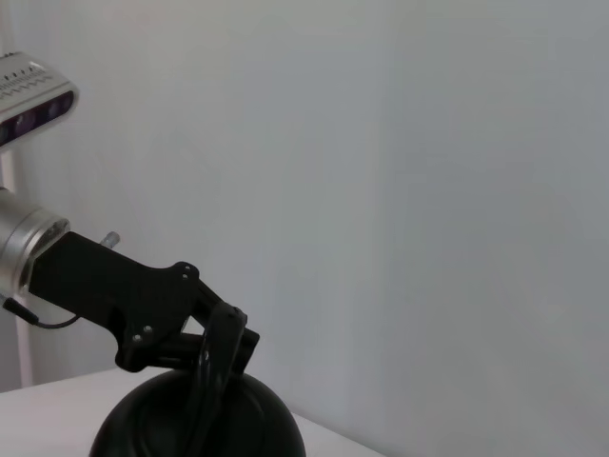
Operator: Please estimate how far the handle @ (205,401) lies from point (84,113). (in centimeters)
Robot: roughly 75.2 cm
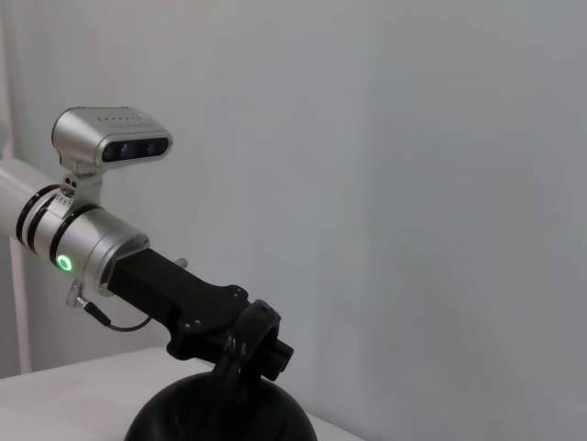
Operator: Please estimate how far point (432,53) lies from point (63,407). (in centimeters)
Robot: roughly 56.5 cm
